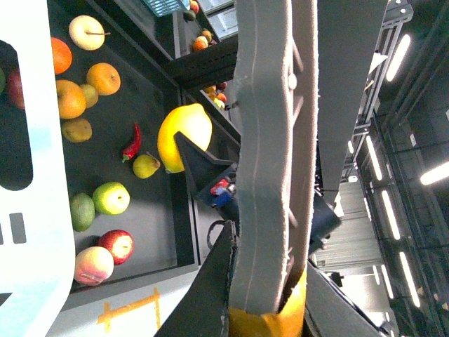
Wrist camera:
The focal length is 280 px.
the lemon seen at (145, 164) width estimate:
72 millimetres
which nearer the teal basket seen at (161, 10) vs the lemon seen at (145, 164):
the lemon
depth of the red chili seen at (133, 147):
804 millimetres
